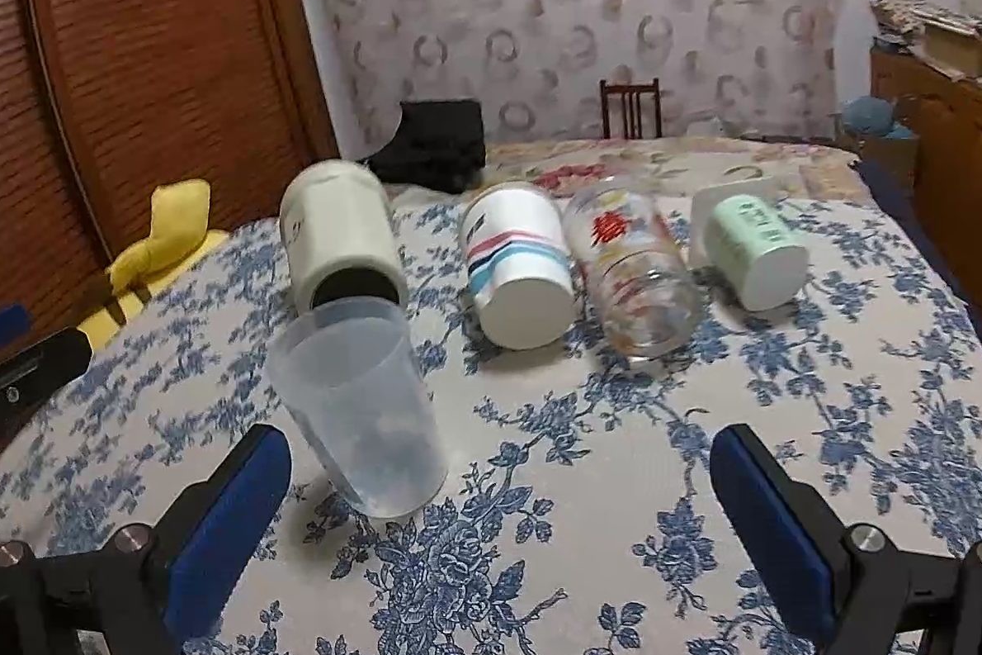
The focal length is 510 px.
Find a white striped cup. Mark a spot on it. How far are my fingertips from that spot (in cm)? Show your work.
Where the fingertips would meet: at (502, 430), depth: about 12.9 cm
White striped cup: at (516, 265), depth: about 26.4 cm
Forward = object depth - fingertip depth = 26.4 - 12.9 = 13.5 cm
Right of the fingertips: about 0.9 cm
Down from the fingertips: about -4.9 cm
Straight-line distance = sqrt(forward^2 + right^2 + down^2) = sqrt(13.5^2 + 0.9^2 + (-4.9)^2) = 14.4 cm
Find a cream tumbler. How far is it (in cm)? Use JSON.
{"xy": [343, 240], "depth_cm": 29.1}
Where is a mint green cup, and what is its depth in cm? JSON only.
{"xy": [756, 244], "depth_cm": 25.3}
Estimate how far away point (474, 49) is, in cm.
202.9
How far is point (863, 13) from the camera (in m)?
1.45
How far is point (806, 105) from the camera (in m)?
1.73
